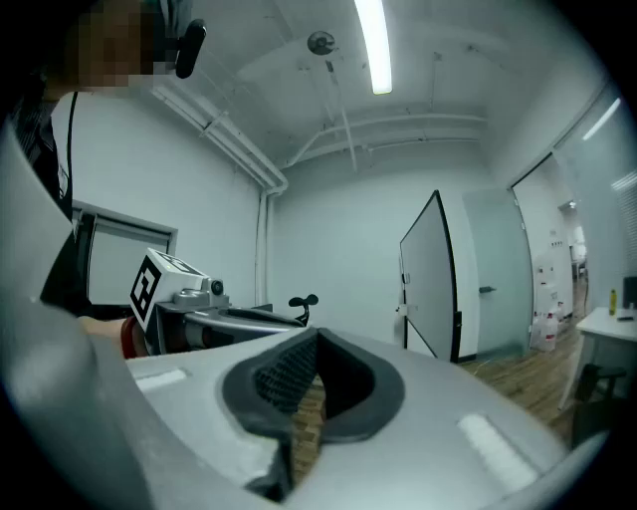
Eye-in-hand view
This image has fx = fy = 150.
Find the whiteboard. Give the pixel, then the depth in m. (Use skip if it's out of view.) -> (430, 274), 0.83 meters
